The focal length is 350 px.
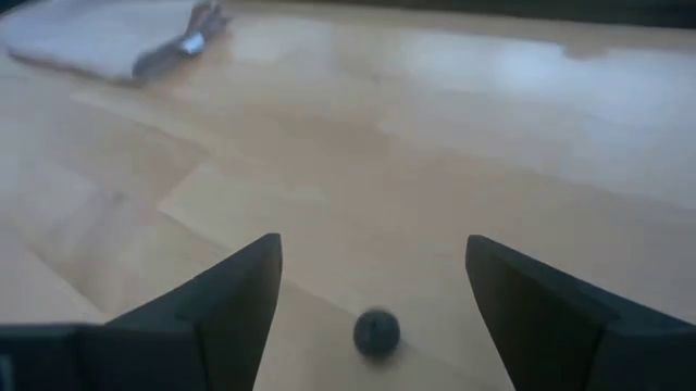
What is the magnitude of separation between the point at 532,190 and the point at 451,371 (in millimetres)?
89

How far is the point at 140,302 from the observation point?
0.153 metres

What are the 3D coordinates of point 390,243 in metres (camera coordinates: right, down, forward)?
(0.019, 0.022, 0.151)

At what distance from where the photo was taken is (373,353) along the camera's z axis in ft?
0.398

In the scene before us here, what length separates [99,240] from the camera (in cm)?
18.4

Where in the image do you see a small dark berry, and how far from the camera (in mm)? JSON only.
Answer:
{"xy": [377, 330], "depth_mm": 125}

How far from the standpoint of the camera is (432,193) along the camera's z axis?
0.166 meters

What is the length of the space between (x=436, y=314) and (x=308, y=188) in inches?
3.54

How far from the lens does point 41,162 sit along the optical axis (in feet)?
0.817

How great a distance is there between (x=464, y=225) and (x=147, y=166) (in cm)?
19.3

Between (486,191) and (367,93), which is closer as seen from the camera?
(486,191)

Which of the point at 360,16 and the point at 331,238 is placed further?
the point at 360,16

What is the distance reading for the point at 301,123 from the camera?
0.738 ft

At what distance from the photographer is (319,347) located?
126 millimetres

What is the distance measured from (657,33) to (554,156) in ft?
0.472

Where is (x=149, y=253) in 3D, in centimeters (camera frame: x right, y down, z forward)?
(-9.6, 2.9, 17.1)

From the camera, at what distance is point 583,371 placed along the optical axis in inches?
2.44

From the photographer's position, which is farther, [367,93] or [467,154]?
[367,93]
